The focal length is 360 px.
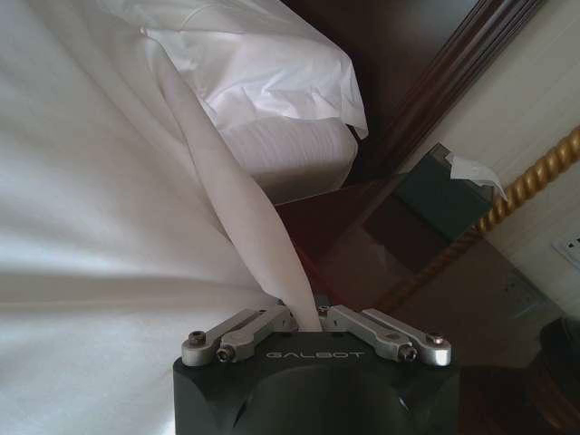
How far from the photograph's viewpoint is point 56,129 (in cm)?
32.1

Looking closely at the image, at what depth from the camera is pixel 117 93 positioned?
1.299 ft
